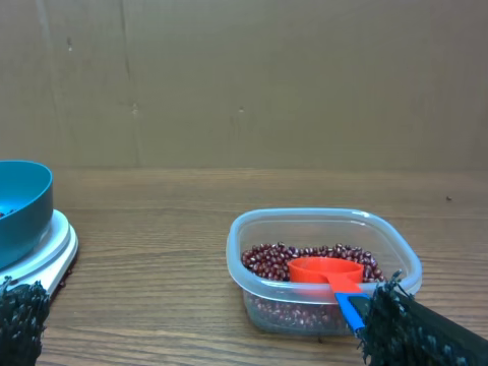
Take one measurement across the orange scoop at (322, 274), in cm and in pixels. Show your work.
Real size ≈ 5.8 cm
Opposite edges: (290, 272), (361, 277)
Size in pixels = √((361 − 290)² + (277 − 272)²) = 71 px
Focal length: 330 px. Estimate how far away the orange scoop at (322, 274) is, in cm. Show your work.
Depth = focal length × real size / size in pixels = 330 × 5.8 / 71 = 27.0 cm
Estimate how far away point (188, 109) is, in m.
0.59
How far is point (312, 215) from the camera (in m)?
0.34
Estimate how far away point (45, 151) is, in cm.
64.7
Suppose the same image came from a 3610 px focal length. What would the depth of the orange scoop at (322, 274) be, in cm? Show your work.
Depth = focal length × real size / size in pixels = 3610 × 5.8 / 71 = 294.9 cm
